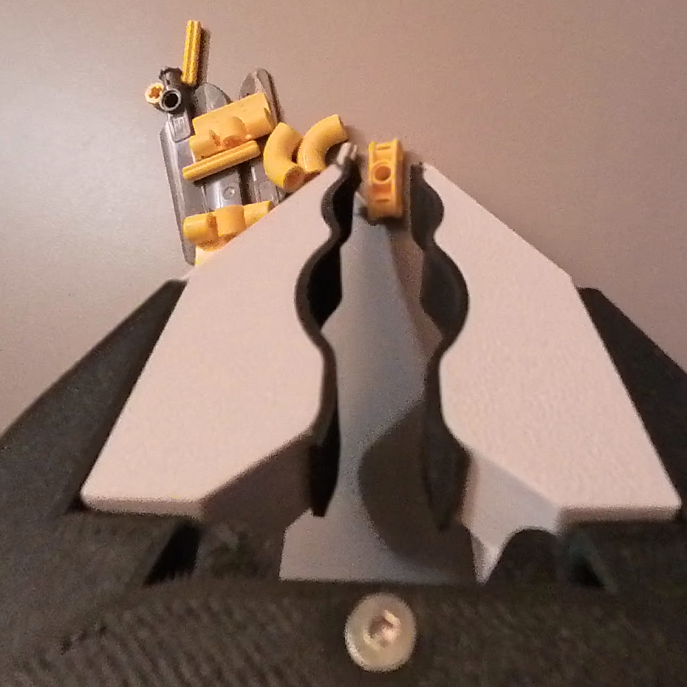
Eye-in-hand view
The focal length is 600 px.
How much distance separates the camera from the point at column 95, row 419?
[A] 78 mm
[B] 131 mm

A

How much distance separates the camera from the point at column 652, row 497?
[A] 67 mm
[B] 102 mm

A

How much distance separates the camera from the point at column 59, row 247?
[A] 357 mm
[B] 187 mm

B

